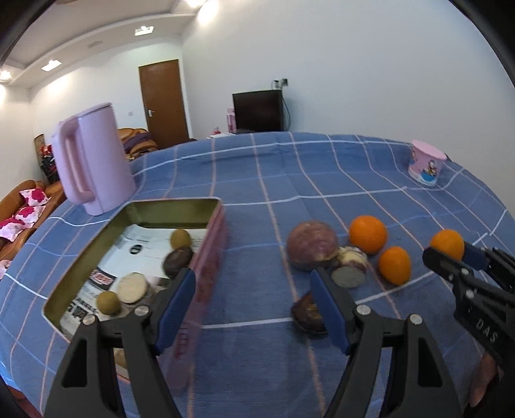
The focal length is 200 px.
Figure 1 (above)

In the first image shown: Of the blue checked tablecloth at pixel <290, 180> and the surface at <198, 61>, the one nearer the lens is the blue checked tablecloth at pixel <290, 180>.
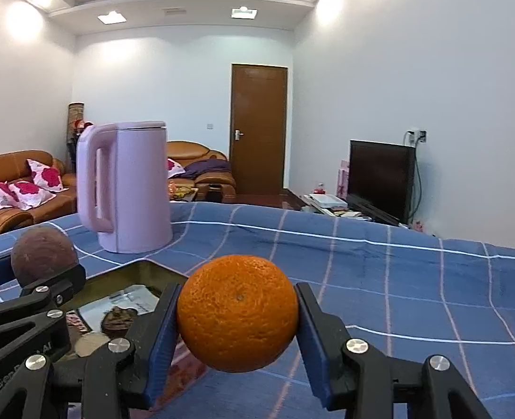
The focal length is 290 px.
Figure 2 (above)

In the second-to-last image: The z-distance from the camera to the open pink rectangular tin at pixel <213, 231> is 18 cm.
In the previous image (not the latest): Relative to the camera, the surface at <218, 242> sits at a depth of 19 cm.
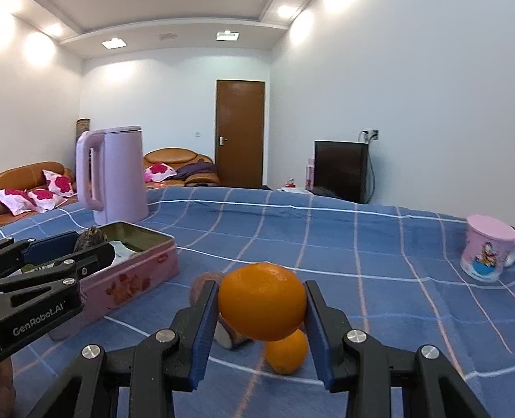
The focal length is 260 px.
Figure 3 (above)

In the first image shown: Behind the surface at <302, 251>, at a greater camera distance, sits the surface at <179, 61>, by 282 cm.
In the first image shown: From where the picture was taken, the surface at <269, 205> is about 29 cm away.
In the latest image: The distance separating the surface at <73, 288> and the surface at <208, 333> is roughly 8 cm.
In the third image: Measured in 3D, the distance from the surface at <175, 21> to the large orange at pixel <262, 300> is 408 cm.
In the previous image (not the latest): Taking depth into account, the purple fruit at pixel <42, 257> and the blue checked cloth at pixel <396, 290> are 40 cm apart.
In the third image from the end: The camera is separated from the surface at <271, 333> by 13 cm.
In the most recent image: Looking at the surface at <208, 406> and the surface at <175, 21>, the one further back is the surface at <175, 21>.
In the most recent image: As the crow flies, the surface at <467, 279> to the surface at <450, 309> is 11 cm.
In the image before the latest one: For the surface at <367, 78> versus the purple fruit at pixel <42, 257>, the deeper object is the surface at <367, 78>.
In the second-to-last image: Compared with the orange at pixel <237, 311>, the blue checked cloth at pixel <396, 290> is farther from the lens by 27 cm.
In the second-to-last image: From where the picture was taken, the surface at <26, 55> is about 236 cm away.
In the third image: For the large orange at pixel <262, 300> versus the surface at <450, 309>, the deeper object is the surface at <450, 309>.
